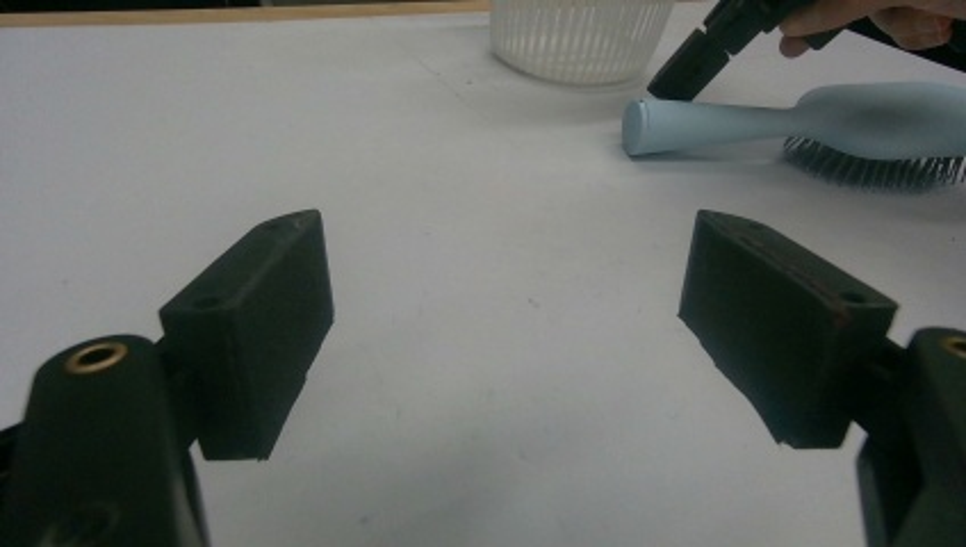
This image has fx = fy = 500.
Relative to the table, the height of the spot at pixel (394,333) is 0 millimeters.
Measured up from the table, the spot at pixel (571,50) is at 26 millimeters.
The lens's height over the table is 128 millimeters.
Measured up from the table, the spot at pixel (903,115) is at 43 millimeters.
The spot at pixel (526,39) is 26 millimeters above the table.
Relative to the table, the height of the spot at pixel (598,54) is 25 millimeters.
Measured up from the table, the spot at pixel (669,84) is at 36 millimeters.
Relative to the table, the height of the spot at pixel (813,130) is 27 millimeters.
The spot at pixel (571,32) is 38 millimeters above the table.
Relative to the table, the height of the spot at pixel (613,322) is 0 millimeters.
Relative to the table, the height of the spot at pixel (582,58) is 22 millimeters.
